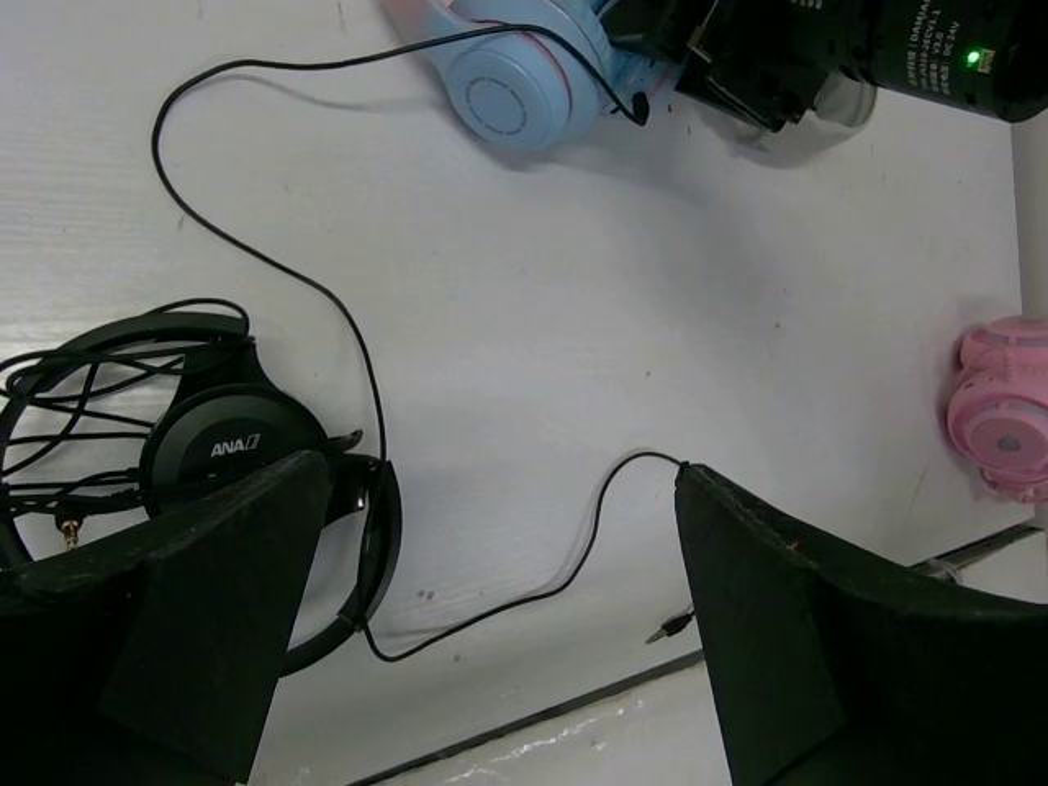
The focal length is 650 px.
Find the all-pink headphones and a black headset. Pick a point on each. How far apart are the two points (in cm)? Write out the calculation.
All-pink headphones: at (999, 405), depth ≈ 54.0 cm
Black headset: at (231, 424), depth ≈ 23.3 cm
Difference in the image plane ≈ 51.0 cm
Depth difference = 54.0 - 23.3 = 30.7 cm
Total distance = √(difference in the image plane² + depth difference²) = √(51.0² + 30.7²) = 59.5 cm
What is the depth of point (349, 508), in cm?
28.6
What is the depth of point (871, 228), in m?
0.55
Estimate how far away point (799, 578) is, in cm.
8.2
